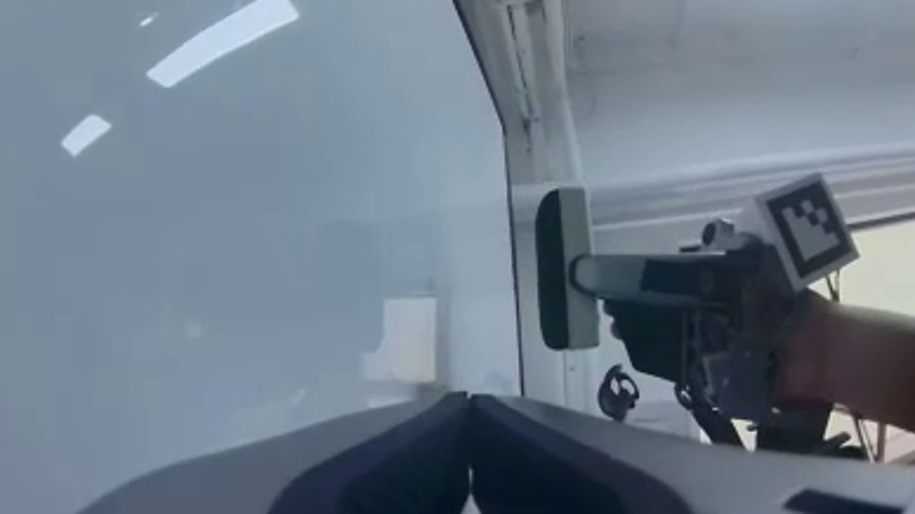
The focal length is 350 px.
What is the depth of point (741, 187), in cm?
175.9
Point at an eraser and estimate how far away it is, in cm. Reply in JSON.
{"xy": [562, 272], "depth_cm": 22.8}
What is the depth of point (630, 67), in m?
2.46
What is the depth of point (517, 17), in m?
1.62
